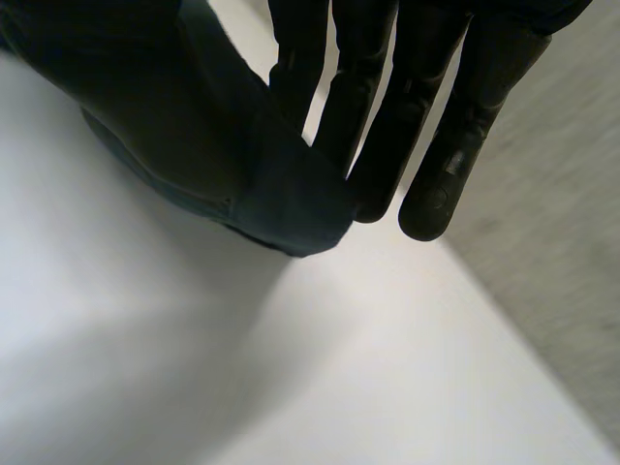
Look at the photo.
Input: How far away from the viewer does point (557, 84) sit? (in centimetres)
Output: 51.9 cm, roughly.
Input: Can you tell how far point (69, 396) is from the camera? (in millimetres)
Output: Estimated at 169 mm.
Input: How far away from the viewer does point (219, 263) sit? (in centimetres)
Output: The depth is 27.7 cm.
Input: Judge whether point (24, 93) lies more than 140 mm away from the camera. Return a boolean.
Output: true
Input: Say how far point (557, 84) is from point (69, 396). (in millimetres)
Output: Estimated: 633 mm.
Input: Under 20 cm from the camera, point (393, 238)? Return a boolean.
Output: false
